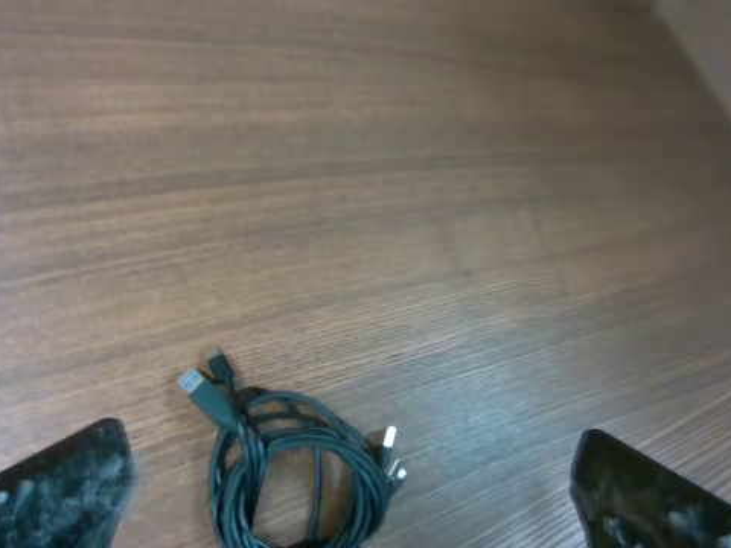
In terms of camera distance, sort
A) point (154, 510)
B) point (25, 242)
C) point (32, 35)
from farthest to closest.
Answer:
point (32, 35) > point (25, 242) > point (154, 510)

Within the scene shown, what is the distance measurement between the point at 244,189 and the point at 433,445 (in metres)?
0.22

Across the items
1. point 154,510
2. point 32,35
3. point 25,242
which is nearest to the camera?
point 154,510

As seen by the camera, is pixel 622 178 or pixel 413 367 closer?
pixel 413 367

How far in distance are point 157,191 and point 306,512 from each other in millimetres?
221

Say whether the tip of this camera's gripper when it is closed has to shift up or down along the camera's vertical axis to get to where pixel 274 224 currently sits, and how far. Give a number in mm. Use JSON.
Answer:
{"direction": "up", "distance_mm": 69}

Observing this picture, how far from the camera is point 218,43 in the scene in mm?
393

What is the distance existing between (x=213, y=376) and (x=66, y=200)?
5.57 inches

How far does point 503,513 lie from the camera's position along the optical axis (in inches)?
12.82

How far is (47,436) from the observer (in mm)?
245

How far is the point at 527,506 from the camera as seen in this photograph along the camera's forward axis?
13.20 inches

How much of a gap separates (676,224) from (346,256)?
40.6 cm

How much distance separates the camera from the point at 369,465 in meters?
0.28

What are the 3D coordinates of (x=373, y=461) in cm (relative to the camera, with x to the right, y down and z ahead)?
(0.5, 10.9, 28.5)

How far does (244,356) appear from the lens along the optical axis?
30.1cm

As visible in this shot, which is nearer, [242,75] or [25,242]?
[25,242]

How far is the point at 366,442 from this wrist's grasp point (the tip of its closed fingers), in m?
0.22

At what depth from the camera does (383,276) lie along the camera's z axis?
36.4cm

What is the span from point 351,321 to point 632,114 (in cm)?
48.5

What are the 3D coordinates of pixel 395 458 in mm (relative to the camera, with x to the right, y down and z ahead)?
(19, 117, 312)

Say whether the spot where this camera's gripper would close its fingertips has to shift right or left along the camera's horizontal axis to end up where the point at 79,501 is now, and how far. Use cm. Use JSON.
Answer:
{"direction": "left", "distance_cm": 4.4}

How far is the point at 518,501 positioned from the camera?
0.33m

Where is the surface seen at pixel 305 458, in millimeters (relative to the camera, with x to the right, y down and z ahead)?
(-36, 109, 290)

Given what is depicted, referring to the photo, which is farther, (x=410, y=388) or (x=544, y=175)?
(x=544, y=175)

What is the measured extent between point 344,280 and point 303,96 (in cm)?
16.5

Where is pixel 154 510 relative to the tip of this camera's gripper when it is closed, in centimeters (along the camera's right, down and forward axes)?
(-10.6, 8.8, 15.5)

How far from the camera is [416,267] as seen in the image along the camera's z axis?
0.38m
